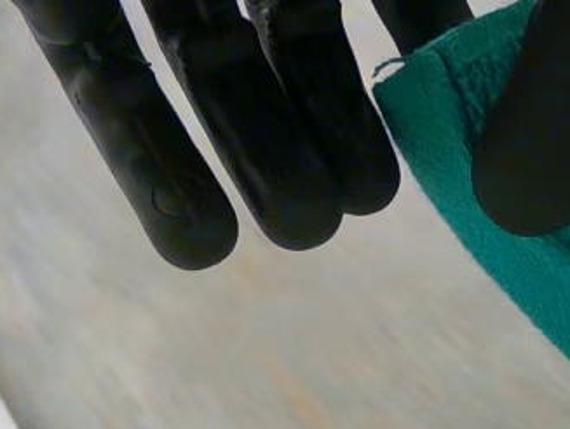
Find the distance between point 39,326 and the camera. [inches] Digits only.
28.8
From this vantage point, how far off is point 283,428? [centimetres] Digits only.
58.2
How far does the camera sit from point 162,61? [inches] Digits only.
32.0
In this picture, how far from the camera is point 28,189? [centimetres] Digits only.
81.7
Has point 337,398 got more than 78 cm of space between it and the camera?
No.
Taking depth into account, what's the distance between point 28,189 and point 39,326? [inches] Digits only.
6.7
